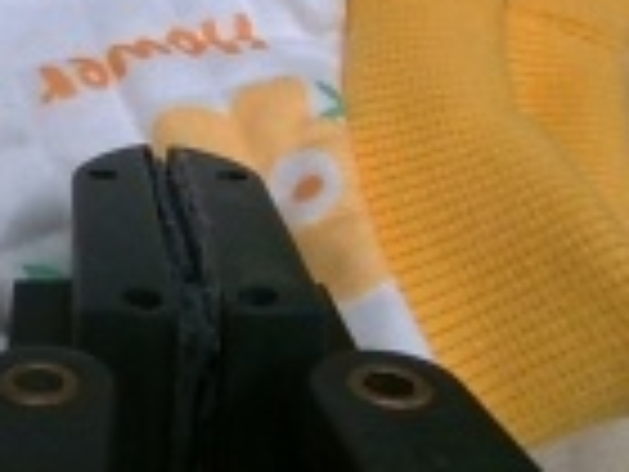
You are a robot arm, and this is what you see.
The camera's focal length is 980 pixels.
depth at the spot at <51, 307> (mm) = 82
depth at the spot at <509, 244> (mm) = 107
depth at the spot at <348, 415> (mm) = 70
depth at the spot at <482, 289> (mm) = 106
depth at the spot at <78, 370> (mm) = 70
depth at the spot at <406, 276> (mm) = 106
